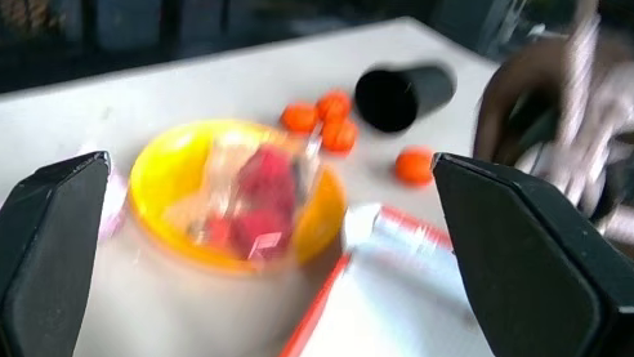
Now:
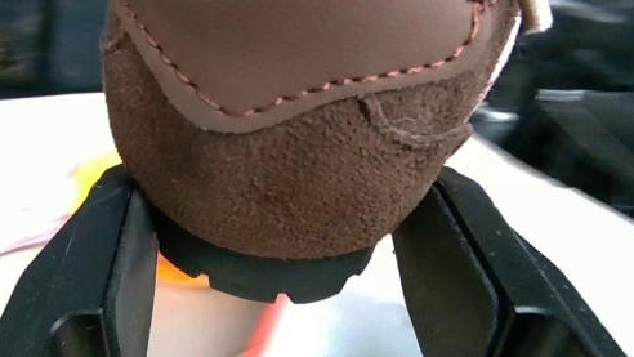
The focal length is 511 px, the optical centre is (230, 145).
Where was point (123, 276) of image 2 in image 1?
on the gripper
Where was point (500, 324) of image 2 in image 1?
on the gripper
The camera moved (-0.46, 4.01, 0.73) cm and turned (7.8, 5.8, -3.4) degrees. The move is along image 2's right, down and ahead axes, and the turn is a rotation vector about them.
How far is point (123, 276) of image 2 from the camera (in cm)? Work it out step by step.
In image 1: it moves with the camera, so can't triangulate
Depth by eye ≈ 6.8 cm
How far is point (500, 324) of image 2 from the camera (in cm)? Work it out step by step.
In image 1: it moves with the camera, so can't triangulate
Depth by eye ≈ 6.3 cm
